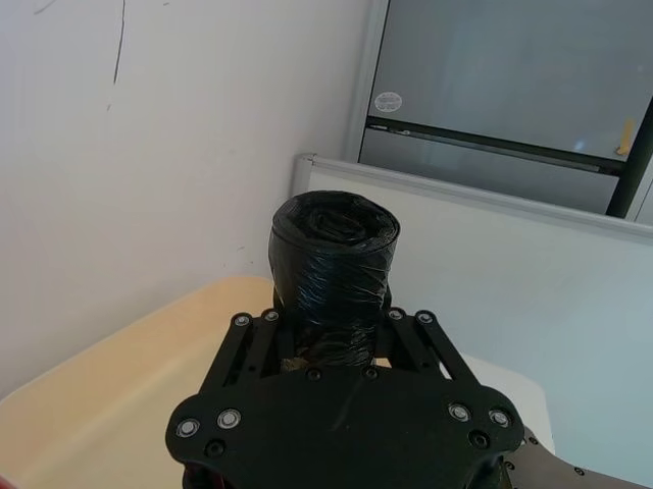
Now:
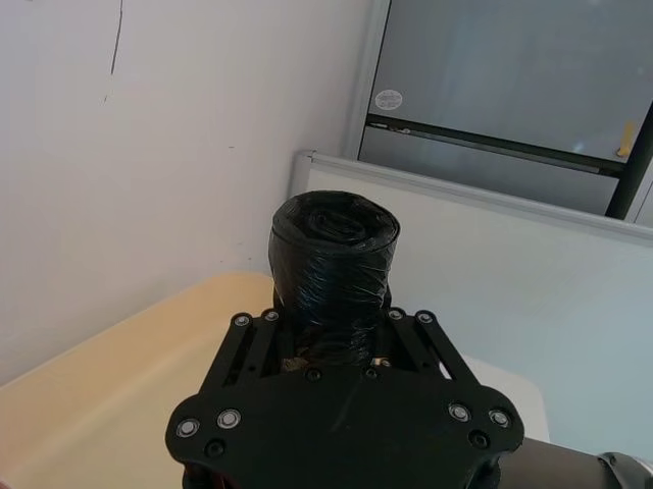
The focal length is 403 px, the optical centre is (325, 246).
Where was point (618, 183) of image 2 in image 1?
[619, 182]
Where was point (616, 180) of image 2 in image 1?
[617, 179]
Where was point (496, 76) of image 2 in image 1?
[495, 77]
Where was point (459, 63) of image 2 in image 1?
[458, 64]
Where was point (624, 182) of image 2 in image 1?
[625, 181]
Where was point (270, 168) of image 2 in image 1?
[271, 171]
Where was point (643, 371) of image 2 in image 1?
[646, 369]
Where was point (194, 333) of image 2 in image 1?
[197, 336]
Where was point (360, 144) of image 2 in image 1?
[360, 146]
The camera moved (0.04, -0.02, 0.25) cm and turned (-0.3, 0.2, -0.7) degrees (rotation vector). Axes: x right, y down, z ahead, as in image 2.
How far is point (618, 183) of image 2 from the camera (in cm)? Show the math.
In image 1: (619, 182)
Lens distortion: small
Without the rotation = (619, 182) rotated by (0.3, -0.2, 0.7) degrees = (618, 184)
Shift in y = 184 − 183 = 1 px, too small to triangulate
Depth by eye ≈ 102.5 cm
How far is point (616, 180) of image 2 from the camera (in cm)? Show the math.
In image 1: (617, 179)
Lens distortion: small
Without the rotation = (617, 179) rotated by (0.3, -0.2, 0.7) degrees = (616, 181)
Shift in y = 181 − 180 = 1 px, too small to triangulate
Depth by eye ≈ 101.1 cm
